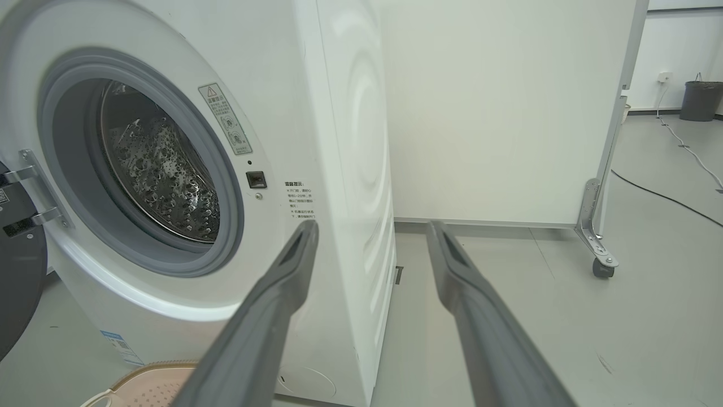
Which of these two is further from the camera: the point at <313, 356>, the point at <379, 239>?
The point at <379, 239>.
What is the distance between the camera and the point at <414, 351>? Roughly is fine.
25 inches.
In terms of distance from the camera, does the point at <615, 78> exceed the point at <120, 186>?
Yep.
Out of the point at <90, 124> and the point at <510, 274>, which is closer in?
The point at <90, 124>.
